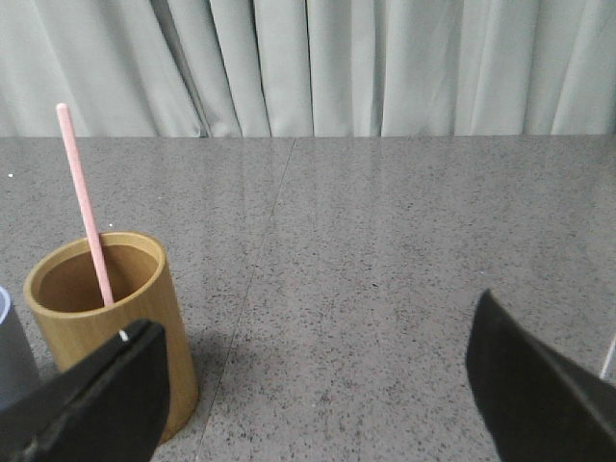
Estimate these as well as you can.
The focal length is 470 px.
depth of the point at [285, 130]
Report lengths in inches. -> About 30.3 inches.
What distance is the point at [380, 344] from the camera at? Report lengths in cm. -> The depth is 39.9 centimeters.
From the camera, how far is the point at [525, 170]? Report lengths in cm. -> I'd say 63.8 centimeters.
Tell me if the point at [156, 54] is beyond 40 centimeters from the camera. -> Yes
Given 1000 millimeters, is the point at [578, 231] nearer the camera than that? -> Yes
